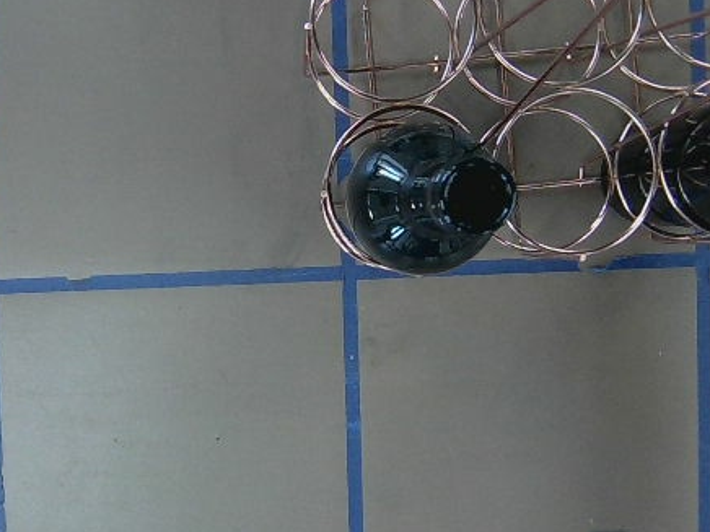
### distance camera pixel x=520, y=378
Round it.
52 centimetres.

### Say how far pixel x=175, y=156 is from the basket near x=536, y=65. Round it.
25 centimetres.

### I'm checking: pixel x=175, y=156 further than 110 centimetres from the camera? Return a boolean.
False

